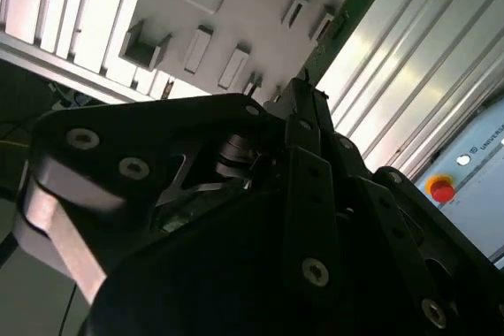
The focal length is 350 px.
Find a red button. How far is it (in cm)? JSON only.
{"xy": [443, 192], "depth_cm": 46.0}
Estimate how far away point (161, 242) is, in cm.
6.4
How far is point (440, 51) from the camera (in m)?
0.415
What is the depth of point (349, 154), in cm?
12.6
